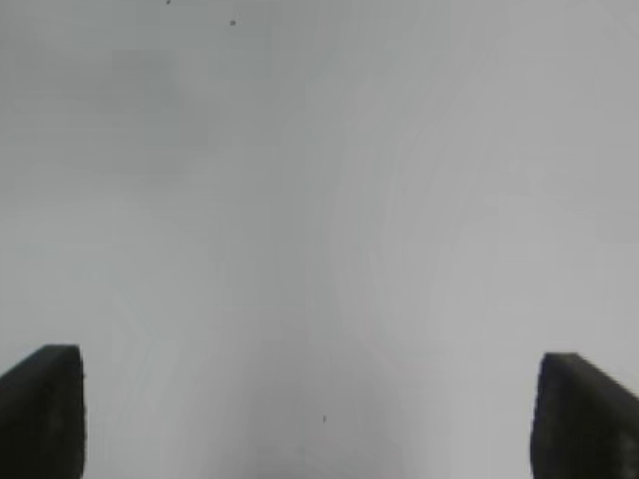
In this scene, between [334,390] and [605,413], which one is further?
[334,390]

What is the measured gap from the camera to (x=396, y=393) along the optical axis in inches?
14.93

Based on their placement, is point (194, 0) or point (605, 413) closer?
point (605, 413)

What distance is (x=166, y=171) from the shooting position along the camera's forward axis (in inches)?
14.85

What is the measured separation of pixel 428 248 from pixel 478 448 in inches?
3.85

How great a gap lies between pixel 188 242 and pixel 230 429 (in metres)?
0.093

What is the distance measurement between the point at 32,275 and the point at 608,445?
0.330 metres

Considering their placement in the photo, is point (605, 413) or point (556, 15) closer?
point (605, 413)

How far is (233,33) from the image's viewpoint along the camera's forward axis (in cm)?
37.5

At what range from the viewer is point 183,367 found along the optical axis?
37.9 centimetres

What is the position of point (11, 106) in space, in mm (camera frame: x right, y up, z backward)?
(-150, 65, -376)

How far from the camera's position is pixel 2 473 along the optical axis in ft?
0.304

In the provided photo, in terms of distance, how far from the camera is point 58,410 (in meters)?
0.108

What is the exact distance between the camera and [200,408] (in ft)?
1.245

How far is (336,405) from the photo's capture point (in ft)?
1.245

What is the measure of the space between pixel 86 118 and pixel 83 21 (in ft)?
0.155

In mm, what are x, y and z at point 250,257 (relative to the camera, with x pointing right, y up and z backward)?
(-34, -9, -378)

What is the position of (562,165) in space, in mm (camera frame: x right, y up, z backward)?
(118, 36, -377)

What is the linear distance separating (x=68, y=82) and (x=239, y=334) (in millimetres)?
149

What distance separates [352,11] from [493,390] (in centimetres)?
19.6

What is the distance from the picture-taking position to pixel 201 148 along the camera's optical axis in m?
0.377
